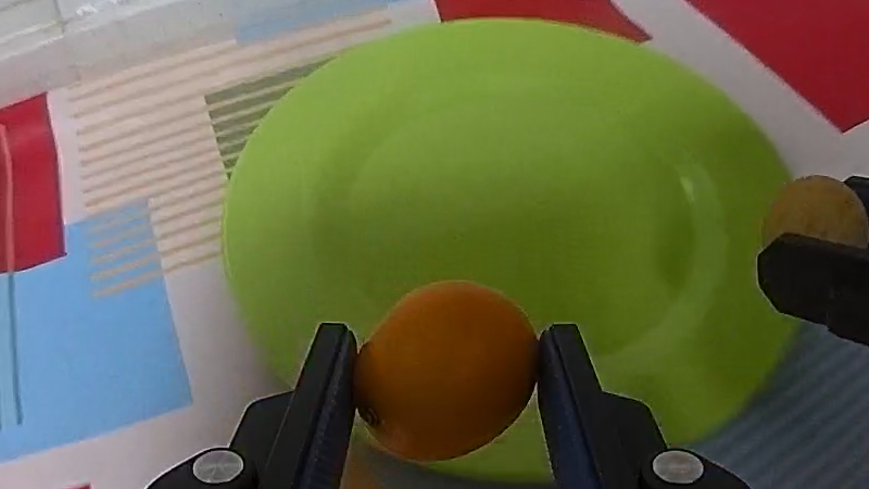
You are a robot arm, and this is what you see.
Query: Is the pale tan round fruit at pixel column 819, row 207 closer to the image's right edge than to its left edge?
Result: yes
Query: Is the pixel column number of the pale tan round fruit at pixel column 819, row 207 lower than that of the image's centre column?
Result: no
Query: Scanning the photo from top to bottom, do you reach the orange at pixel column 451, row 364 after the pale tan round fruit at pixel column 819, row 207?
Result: yes
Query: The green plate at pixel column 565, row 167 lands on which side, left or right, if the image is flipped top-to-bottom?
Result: right
